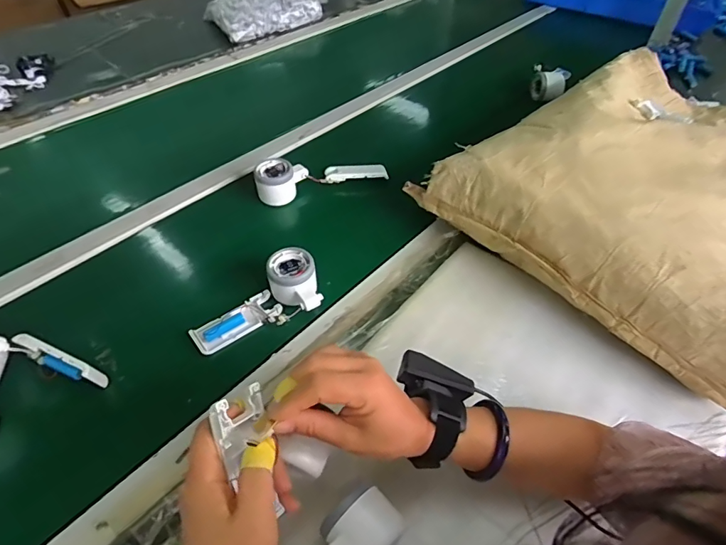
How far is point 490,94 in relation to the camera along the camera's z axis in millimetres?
1496

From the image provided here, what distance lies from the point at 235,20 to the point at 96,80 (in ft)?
1.09

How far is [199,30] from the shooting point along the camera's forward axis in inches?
45.83

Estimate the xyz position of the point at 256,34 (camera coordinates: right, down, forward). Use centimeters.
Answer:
(-25.2, -56.8, 108.7)

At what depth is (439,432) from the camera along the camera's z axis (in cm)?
36.2

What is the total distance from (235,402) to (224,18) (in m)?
1.04

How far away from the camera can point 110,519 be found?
0.42 metres

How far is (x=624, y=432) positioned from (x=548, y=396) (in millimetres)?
118

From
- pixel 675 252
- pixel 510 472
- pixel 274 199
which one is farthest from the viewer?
pixel 274 199

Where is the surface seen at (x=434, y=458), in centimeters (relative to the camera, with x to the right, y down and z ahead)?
(5.9, 15.3, 36.2)

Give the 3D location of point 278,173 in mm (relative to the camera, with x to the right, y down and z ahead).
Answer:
(-127, -150, 689)

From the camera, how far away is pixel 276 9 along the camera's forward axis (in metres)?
1.10

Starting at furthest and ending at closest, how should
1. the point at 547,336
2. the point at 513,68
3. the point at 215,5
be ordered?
1. the point at 513,68
2. the point at 215,5
3. the point at 547,336

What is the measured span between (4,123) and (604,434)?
104.7 cm

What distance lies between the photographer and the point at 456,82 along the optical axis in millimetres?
1578

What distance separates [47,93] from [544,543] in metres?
1.12

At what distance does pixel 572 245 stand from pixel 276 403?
37.3 centimetres

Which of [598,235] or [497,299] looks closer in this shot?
[598,235]

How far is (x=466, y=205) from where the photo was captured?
0.58 meters

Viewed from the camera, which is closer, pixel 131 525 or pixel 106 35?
pixel 131 525

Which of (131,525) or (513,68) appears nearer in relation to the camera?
(131,525)

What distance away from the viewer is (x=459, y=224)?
0.60m

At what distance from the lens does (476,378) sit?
0.50 metres
